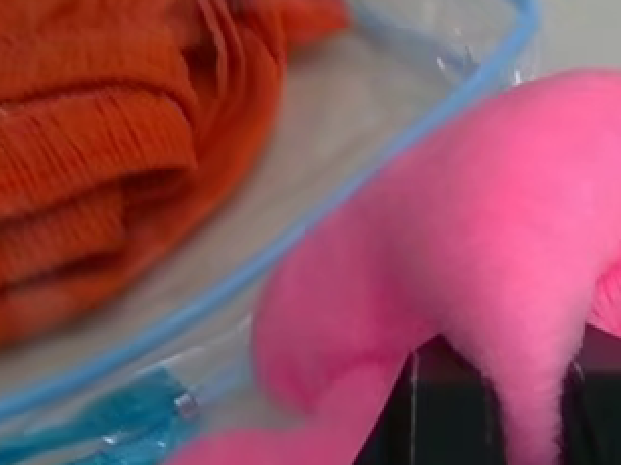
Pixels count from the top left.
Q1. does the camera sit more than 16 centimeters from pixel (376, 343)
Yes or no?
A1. No.

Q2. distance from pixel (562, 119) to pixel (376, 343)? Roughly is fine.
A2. Best guess: 3 centimeters.

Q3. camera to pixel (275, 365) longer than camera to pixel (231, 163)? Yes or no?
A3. No.

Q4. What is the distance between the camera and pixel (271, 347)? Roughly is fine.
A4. Pixel (271, 347) sits about 12 centimeters away.

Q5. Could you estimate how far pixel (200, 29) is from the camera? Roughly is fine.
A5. It's about 23 centimeters away.

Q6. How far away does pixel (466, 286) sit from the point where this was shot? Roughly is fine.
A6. It's roughly 8 centimeters from the lens.

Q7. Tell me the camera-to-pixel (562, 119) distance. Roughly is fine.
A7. 9 centimeters, roughly.

